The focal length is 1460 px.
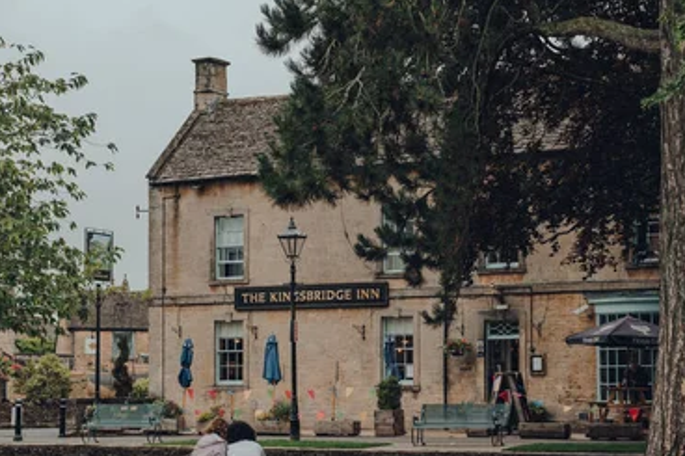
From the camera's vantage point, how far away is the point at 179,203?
3983cm

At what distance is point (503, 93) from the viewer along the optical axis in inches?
896

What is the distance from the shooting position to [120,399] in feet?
142

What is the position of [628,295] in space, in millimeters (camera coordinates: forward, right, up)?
(33102, 6476, -1519)

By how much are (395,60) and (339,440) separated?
14599 millimetres

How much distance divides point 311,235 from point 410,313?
342 centimetres

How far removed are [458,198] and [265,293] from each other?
761 inches

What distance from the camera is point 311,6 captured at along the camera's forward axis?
18873 mm

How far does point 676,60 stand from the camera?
17.1 meters

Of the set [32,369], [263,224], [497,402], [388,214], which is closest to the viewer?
[388,214]

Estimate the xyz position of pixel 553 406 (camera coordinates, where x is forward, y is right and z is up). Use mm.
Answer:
(33938, 4911, -4153)

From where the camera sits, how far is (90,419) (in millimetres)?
32777

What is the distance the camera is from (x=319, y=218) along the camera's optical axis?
3744cm

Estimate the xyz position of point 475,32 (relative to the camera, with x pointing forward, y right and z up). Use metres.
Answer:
(19.60, 1.78, 2.62)

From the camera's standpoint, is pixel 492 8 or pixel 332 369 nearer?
pixel 492 8

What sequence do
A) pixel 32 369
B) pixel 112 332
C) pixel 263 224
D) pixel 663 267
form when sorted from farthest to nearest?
pixel 112 332 → pixel 32 369 → pixel 263 224 → pixel 663 267

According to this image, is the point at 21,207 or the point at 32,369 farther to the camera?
the point at 32,369

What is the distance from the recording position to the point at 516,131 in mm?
33094

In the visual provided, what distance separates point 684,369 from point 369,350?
20.0m

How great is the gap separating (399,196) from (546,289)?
14.7m

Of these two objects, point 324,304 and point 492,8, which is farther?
point 324,304

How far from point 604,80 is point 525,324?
12340mm

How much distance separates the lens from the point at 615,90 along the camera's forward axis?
23124 millimetres
